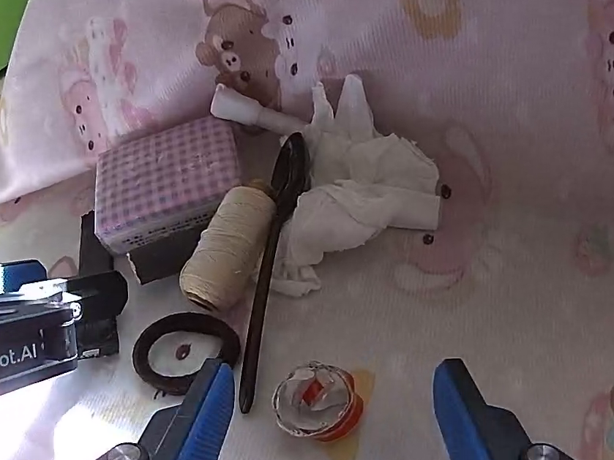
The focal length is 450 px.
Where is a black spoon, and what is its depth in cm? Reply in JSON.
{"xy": [273, 242], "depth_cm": 17.2}
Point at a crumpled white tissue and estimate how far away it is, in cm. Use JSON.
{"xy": [364, 191], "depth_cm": 18.0}
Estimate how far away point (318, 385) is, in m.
0.14
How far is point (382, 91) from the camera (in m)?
0.18
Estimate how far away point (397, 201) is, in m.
0.18
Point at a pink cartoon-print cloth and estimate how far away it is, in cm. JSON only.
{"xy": [555, 213], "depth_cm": 18.8}
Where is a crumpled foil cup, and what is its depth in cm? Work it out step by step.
Pixel: (317, 403)
Endpoints: (273, 393), (363, 410)
Size in the image = √((363 - 273)² + (410 - 393)²) = 92 px
Physical size ≈ 2.9 cm
Depth = focal length · physical size / size in the image = 450 · 2.9 / 92 = 14.2 cm
